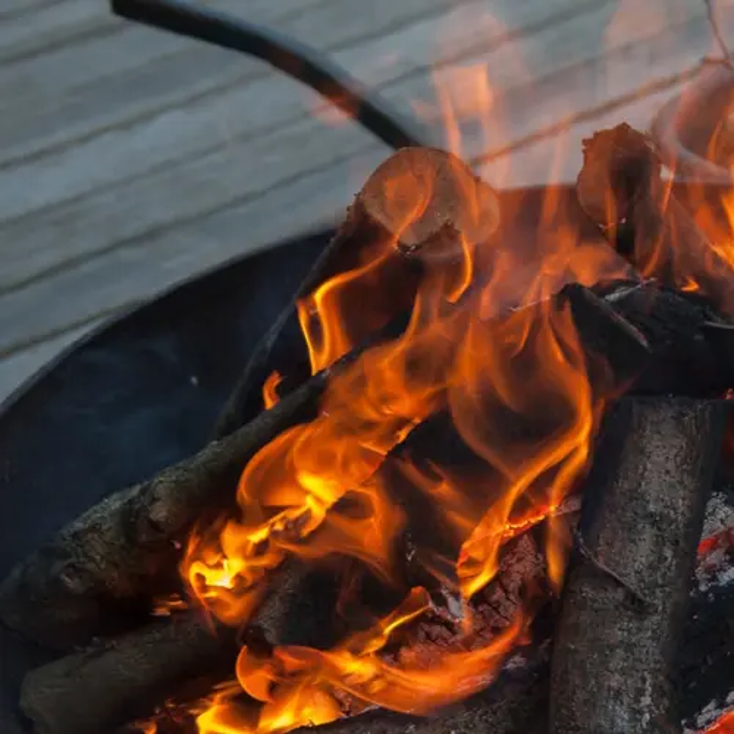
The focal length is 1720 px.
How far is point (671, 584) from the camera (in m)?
0.914
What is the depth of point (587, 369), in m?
0.976
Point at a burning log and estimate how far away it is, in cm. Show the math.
Position in the image: (379, 260)
Opposite edges: (215, 433), (467, 166)
Size in pixels = √((467 - 215)² + (433 - 166)²) = 367 px
Physical size ≈ 22.6 cm
Distance from the camera = focal length · physical size / size in pixels = 1720 · 22.6 / 367 = 105.9 cm
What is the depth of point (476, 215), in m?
1.060
